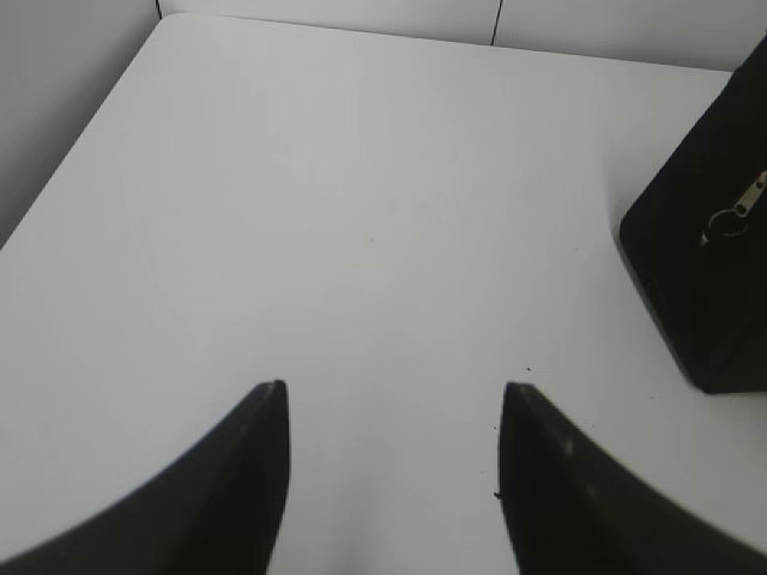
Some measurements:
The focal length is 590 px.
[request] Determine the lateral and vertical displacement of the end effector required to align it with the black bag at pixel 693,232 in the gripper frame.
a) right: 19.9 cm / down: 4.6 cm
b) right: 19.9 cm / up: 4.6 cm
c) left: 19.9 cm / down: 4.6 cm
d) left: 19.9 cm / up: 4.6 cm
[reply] a) right: 19.9 cm / down: 4.6 cm
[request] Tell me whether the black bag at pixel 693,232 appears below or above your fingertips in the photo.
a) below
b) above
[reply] b) above
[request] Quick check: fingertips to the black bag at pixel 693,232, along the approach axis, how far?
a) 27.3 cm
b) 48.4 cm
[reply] a) 27.3 cm
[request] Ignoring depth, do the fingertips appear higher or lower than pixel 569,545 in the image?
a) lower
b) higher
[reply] b) higher
